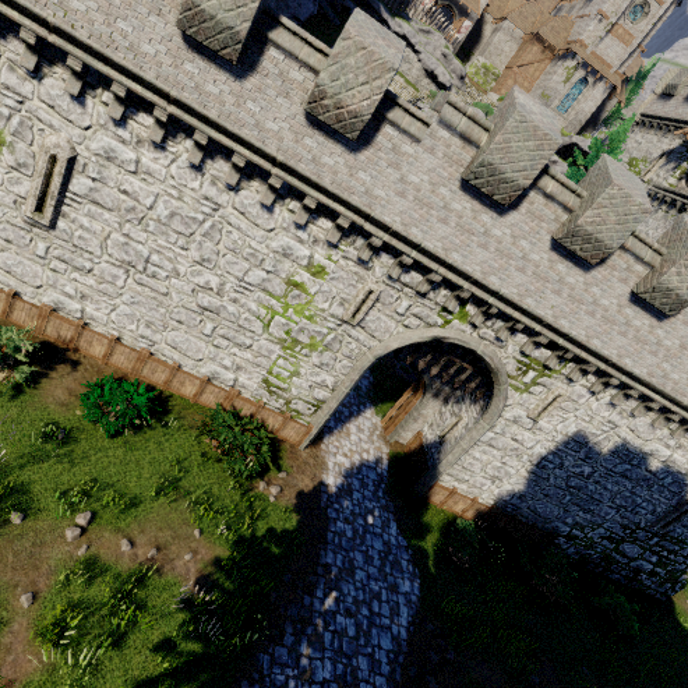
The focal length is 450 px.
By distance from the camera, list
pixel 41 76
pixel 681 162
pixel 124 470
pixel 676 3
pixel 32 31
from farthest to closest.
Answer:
pixel 676 3
pixel 681 162
pixel 124 470
pixel 41 76
pixel 32 31

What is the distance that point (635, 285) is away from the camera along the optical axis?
1236 cm

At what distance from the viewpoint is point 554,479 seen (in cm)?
1737

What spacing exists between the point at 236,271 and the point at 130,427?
5364mm

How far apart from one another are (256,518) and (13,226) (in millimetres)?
10451

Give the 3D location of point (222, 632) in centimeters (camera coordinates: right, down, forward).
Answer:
(-274, 645, 1046)

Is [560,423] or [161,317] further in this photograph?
[560,423]

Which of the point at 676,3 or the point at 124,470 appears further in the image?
the point at 676,3

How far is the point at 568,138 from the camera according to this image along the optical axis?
4413 cm

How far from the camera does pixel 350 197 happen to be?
11.0 meters

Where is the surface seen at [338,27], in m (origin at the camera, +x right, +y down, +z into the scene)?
(-0.51, -27.45, 36.84)

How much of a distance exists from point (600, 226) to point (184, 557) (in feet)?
42.6

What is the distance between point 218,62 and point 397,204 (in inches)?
203

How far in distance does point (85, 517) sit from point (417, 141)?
1163 cm

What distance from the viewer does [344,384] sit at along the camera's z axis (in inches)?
575

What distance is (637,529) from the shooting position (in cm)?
1905

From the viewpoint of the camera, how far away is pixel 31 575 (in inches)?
364

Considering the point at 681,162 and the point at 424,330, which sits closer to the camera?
the point at 424,330

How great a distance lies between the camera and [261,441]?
13.6 meters

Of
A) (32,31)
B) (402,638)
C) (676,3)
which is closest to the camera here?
(32,31)

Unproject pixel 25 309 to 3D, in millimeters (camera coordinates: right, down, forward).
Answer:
(-9369, -1050, 12951)

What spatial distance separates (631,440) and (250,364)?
13.6 m

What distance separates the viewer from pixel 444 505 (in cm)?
1785
